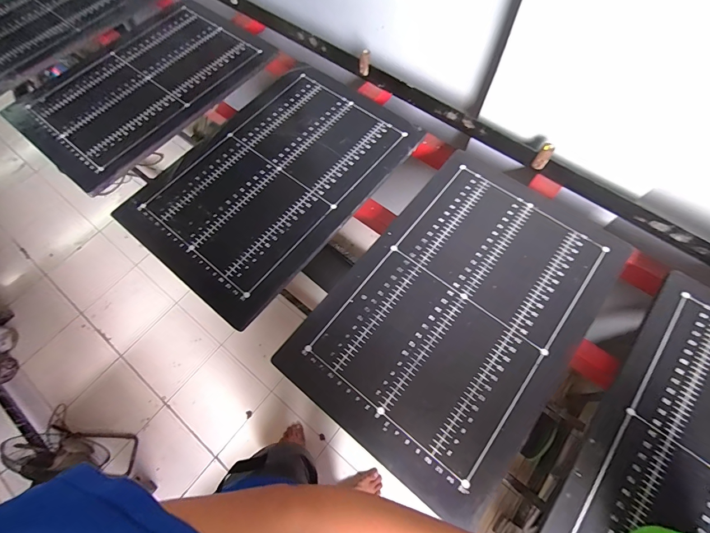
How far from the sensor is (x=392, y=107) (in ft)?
3.237

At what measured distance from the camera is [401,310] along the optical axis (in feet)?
2.045

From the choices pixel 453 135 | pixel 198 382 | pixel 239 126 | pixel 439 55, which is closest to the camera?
pixel 239 126

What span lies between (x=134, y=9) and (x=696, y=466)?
183.0 centimetres

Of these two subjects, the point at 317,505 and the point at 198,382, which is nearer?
the point at 317,505

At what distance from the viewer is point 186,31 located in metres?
1.036

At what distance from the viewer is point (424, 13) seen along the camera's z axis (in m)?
1.263

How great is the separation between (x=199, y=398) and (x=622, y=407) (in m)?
1.513

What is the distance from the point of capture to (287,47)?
1148 mm

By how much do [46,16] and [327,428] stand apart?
1701mm

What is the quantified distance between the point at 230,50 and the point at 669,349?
1.217 m

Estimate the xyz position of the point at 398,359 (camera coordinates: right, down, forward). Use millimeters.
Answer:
(75, 161, 588)

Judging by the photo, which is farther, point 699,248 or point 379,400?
point 699,248

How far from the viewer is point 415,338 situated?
0.600 meters

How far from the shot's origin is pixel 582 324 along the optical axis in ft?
1.984

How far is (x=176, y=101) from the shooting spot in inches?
34.94

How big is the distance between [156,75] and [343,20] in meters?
0.683

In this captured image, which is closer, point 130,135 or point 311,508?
point 311,508

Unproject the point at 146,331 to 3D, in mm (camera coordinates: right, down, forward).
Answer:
(-1021, 320, 1675)

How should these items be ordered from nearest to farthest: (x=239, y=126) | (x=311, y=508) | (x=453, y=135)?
(x=311, y=508), (x=239, y=126), (x=453, y=135)

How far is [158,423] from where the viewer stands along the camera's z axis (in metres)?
1.463

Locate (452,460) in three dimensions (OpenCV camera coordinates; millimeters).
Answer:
(150, 300, 523)

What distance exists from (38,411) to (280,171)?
66.91 inches
